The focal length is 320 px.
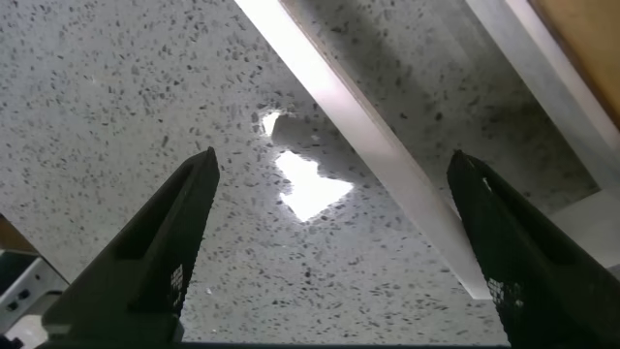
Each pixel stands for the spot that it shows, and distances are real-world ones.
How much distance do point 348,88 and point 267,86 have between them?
0.057m

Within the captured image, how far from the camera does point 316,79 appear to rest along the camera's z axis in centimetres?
10.1

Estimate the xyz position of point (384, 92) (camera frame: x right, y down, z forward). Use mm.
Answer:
(33, -37, 134)

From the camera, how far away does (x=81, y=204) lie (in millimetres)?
204

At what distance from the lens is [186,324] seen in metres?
0.215

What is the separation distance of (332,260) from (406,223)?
4.4cm

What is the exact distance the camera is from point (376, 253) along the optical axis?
0.160m

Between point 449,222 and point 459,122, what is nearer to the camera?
point 449,222

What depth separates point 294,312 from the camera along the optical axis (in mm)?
187

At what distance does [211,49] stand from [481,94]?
0.120 metres

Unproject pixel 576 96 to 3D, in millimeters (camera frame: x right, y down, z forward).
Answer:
(96, -29, 111)

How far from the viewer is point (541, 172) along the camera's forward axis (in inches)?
5.07

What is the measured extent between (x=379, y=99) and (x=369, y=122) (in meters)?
0.039

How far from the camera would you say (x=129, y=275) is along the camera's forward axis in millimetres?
71

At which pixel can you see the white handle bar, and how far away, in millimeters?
[368,145], 105 millimeters

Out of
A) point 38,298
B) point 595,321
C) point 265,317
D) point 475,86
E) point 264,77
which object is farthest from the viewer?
point 38,298

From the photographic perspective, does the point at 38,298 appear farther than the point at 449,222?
Yes

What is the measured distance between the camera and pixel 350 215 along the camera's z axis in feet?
0.516
